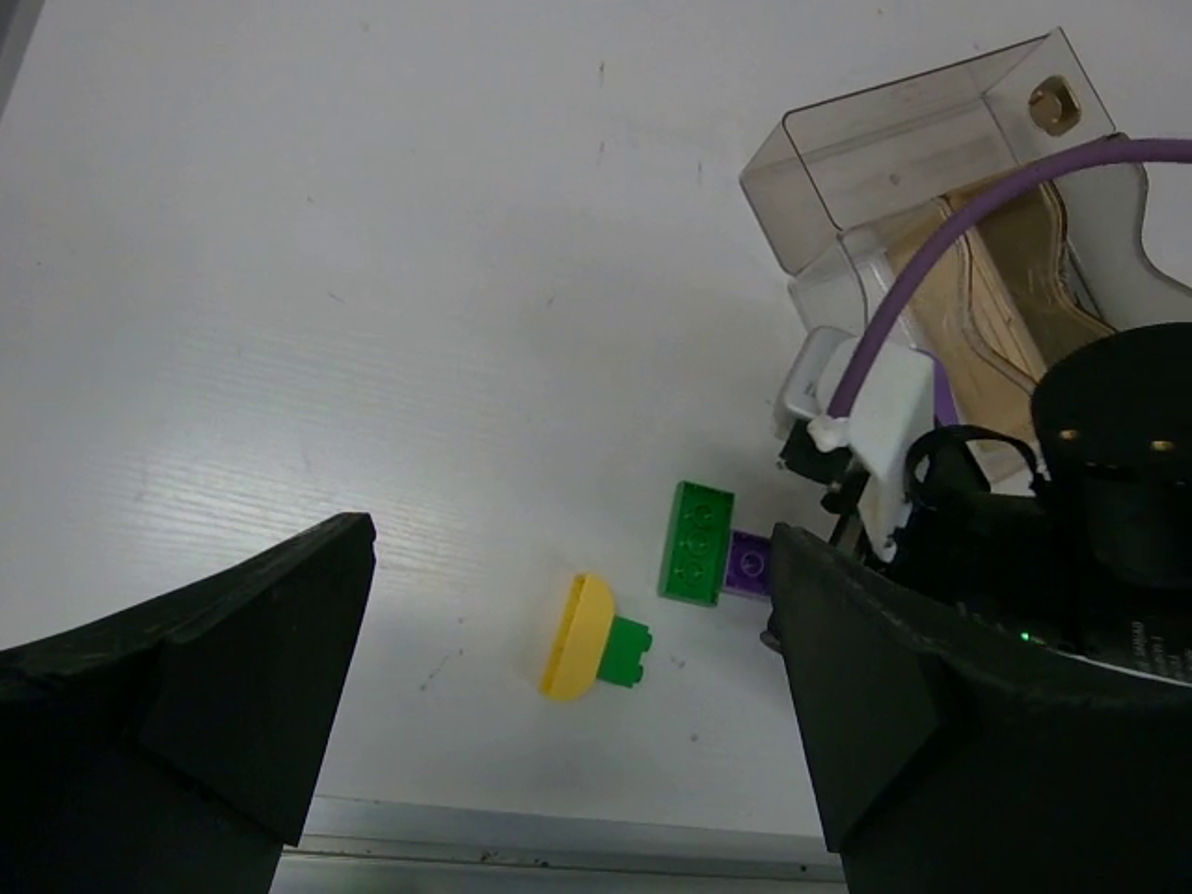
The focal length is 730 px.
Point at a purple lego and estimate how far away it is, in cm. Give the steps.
Position in the image: (747, 572)
Edges: (745, 594), (754, 535)
Span in the image = sqrt((754 - 745)**2 + (594 - 535)**2) = 60 px
Actual span ~ 3.3 cm
Distance from the camera = focal length * actual span / span in the image = 730 * 3.3 / 60 = 40.1 cm
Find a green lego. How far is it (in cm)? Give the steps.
Position in the image: (630, 637)
Edges: (616, 684), (635, 622)
Span in the image = sqrt((635 - 616)**2 + (684 - 622)**2) = 65 px
Actual span ~ 3.1 cm
Distance from the camera = focal length * actual span / span in the image = 730 * 3.1 / 65 = 34.8 cm
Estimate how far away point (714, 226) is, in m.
0.451
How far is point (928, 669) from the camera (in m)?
0.078
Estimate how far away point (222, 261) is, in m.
0.374
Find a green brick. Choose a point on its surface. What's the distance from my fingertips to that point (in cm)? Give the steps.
Where the fingertips would meet: pixel (566, 535), depth ~ 14.9 cm
Green brick: pixel (697, 541), depth ~ 40.2 cm
Ahead = object depth - fingertip depth = 40.2 - 14.9 = 25.3 cm
Right of the fingertips ~ 6.2 cm
Down from the fingertips ~ 3.1 cm
Distance = sqrt(ahead**2 + right**2 + down**2) = sqrt(25.3**2 + 6.2**2 + 3.1**2) = 26.2 cm
